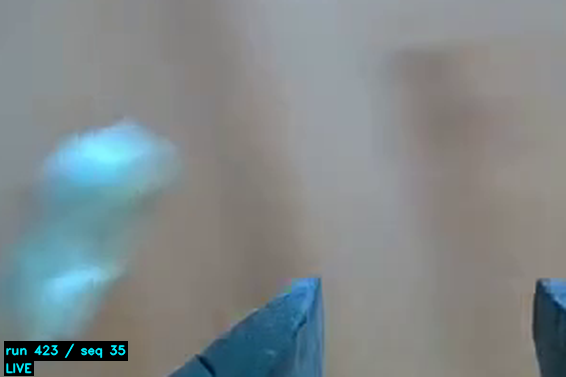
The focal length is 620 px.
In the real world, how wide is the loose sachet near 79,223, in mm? about 29 millimetres
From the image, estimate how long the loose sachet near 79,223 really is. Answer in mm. about 70 millimetres
